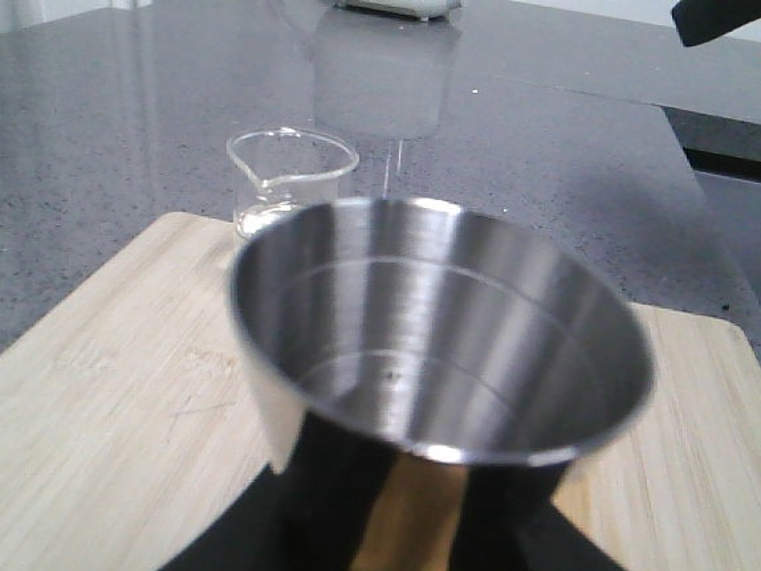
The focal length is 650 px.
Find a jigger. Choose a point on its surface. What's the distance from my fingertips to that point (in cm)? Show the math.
Where the fingertips would meet: pixel (390, 477), depth ≈ 11.6 cm
Jigger: pixel (438, 358), depth ≈ 9.7 cm
Ahead = object depth − fingertip depth = 9.7 − 11.6 = -1.9 cm
Right of the fingertips ≈ 0.7 cm
Down from the fingertips ≈ -2.3 cm
Straight-line distance = √(ahead² + right² + down²) = √((-1.9)² + 0.7² + (-2.3)²) = 3.1 cm
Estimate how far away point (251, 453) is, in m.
0.201
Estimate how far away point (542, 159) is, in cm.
50.8
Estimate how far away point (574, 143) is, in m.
0.553
